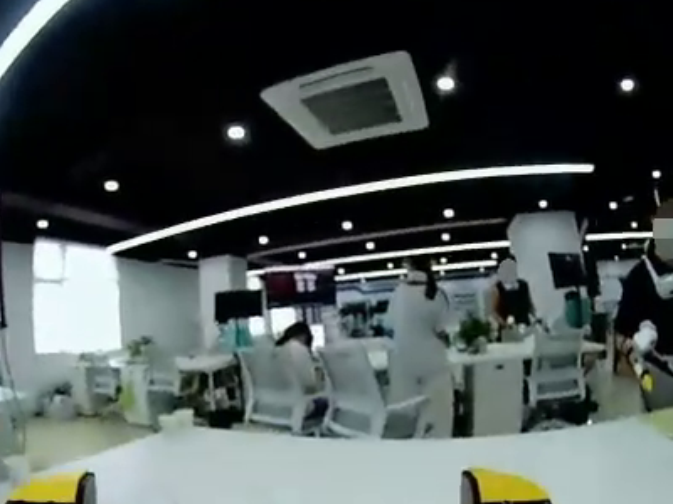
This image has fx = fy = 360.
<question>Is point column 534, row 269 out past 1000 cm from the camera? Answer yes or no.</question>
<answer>No</answer>
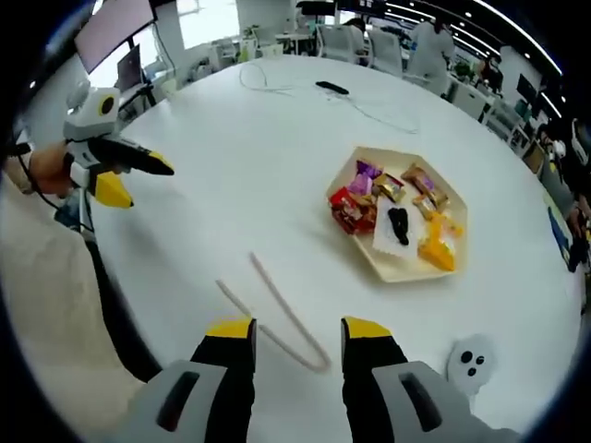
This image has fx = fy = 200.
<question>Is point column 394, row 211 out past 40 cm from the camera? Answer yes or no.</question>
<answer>No</answer>
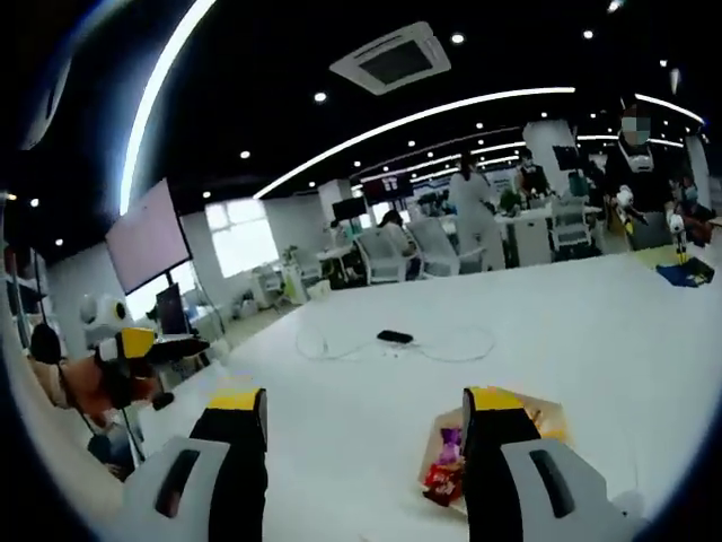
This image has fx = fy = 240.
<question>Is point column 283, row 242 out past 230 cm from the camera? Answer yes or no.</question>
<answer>Yes</answer>
